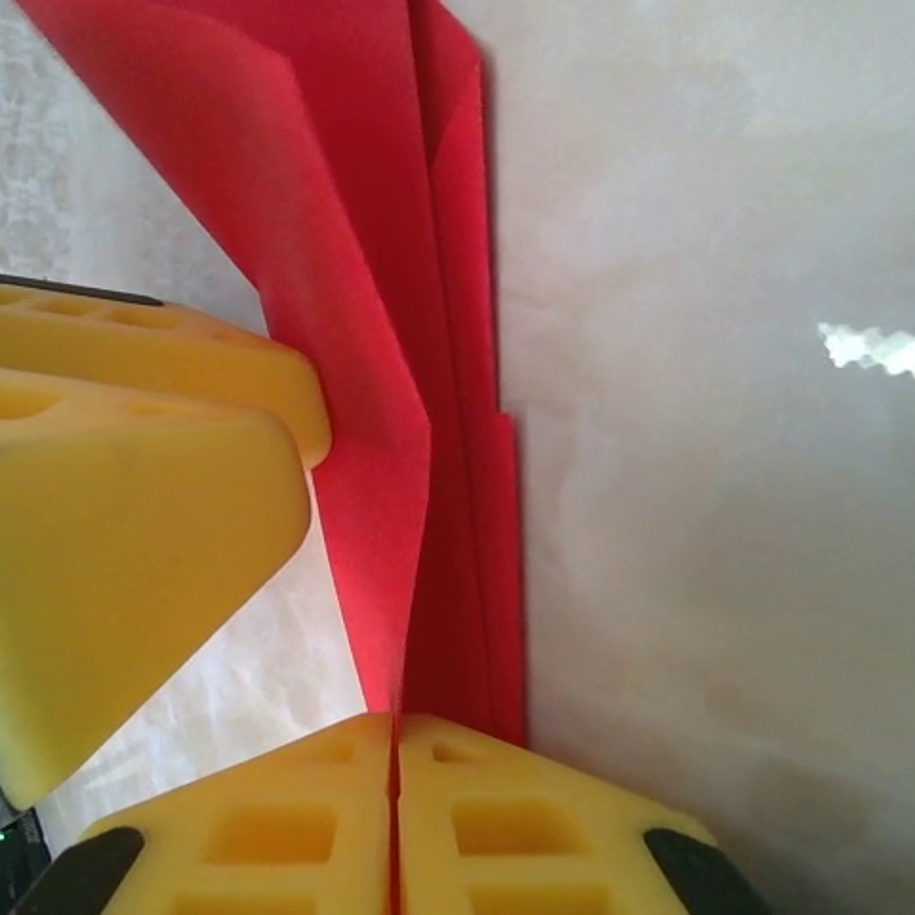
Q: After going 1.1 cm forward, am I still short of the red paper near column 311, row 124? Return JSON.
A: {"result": true}
